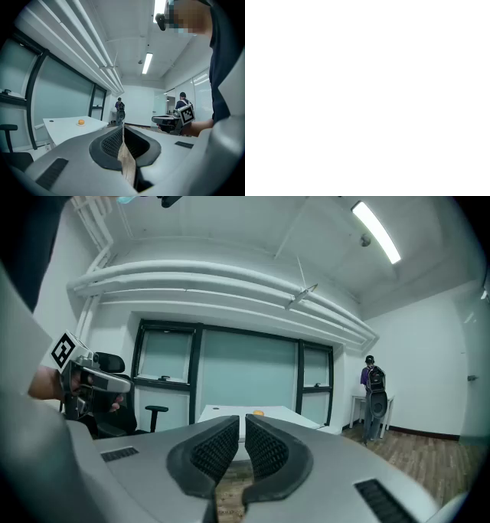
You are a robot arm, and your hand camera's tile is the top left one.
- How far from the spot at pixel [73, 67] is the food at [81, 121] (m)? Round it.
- Roughly 1.25 m in a straight line.
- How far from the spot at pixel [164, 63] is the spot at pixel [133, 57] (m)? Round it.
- Roughly 1.63 m in a straight line.
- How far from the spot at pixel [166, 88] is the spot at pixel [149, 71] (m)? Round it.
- Roughly 1.60 m in a straight line.
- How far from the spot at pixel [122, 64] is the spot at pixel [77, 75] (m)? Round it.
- Roughly 2.49 m in a straight line.
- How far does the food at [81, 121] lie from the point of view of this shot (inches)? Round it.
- Around 28 in.
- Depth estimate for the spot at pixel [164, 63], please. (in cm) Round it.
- 239 cm or so.
